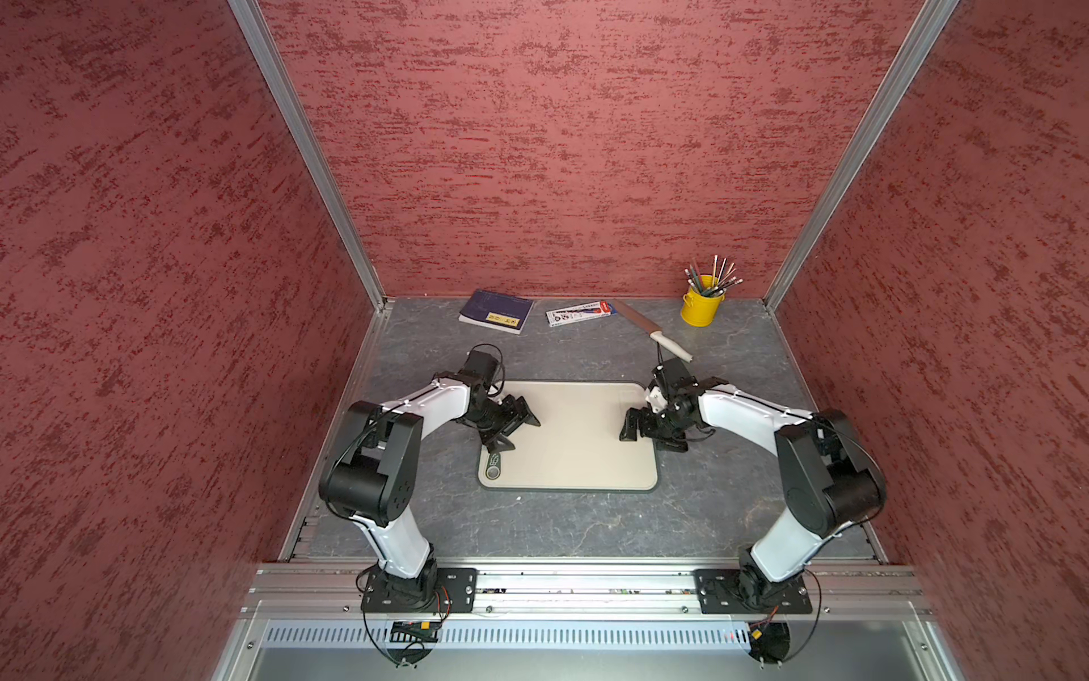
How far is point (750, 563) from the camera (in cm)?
67.0
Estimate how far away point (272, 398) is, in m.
0.819
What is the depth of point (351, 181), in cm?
98.1
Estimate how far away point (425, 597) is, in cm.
67.3
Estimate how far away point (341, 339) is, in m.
1.068
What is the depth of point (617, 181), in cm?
96.9
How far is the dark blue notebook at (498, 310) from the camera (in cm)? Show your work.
Physical size: about 18.7 cm
Opposite edges: (468, 302), (527, 318)
Apparent size = sqrt((527 - 468)^2 + (318 - 302)^2) = 61 px
Focal length: about 410 px
Depth = focal length * physical size / apparent size = 410 * 18.7 / 61 = 125.7 cm
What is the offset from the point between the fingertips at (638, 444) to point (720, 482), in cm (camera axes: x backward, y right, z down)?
3.2, 17.2, 7.6
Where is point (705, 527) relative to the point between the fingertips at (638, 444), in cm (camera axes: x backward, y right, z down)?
9.2, 11.9, 14.5
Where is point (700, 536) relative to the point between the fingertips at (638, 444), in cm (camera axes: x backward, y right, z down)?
10.2, 10.5, 15.8
